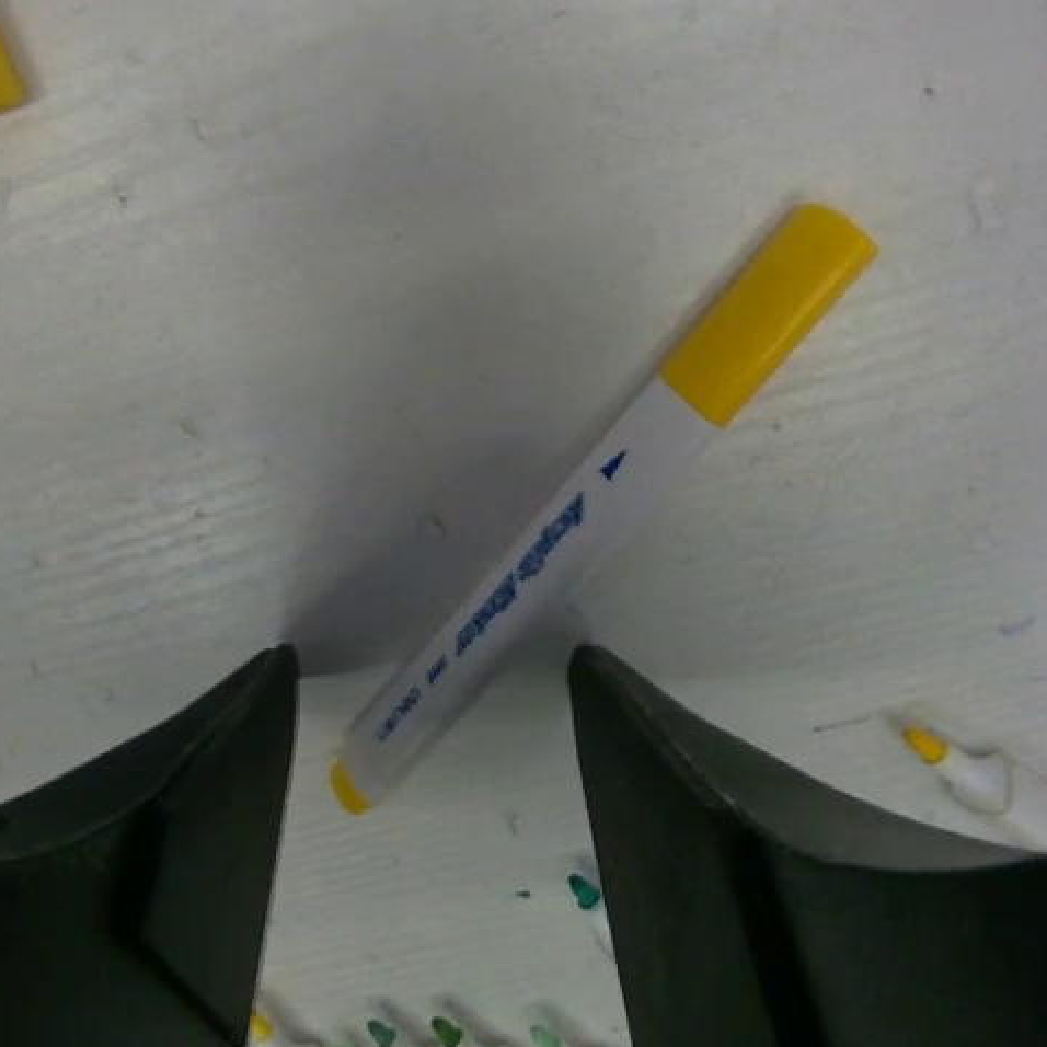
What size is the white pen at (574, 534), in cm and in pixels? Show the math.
Actual span ≈ 13.0 cm
Opposite edges: (342, 805), (844, 220)
Span in the image = √((844 - 342)² + (805 - 220)²) = 771 px
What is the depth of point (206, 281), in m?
0.126
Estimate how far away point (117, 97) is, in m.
0.116
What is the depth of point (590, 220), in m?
0.120
